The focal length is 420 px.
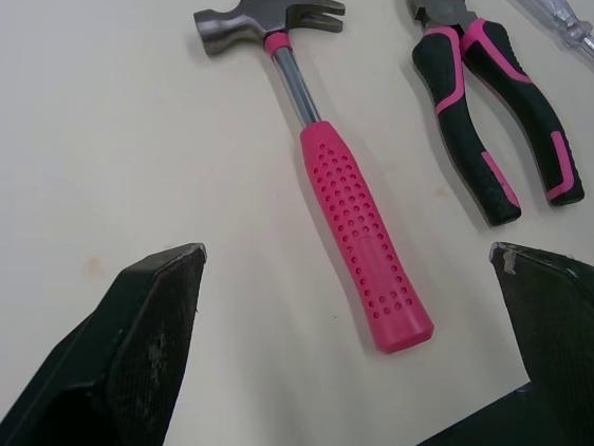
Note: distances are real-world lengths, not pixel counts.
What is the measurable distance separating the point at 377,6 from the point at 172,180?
138mm

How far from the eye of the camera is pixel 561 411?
7.4 cm

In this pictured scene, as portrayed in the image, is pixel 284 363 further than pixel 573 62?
No

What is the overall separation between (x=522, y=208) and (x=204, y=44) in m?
0.169

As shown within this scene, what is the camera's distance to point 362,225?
16.9 cm

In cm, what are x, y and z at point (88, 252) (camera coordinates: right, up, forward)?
(-8.6, -1.2, 17.6)

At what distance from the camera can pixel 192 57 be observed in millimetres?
206

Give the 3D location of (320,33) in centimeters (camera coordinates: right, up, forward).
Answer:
(1.2, 9.9, 21.4)

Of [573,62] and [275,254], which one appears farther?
[573,62]

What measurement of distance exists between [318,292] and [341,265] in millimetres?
15

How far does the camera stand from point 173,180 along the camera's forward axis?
187mm

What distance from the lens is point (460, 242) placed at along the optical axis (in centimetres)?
17.9

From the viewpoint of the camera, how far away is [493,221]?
17.6cm

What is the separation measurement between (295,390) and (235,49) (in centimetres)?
16.2

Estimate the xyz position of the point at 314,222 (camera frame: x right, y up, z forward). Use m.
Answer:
(0.008, 0.000, 0.183)

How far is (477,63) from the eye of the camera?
200mm

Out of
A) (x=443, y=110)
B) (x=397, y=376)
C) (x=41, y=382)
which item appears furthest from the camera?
(x=443, y=110)

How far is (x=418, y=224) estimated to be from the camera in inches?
7.17

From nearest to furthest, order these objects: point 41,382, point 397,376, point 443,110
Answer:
1. point 41,382
2. point 397,376
3. point 443,110

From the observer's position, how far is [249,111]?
0.197 metres

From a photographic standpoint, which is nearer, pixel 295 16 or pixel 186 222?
pixel 186 222

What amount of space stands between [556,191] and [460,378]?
0.091 meters

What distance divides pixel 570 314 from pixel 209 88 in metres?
0.178
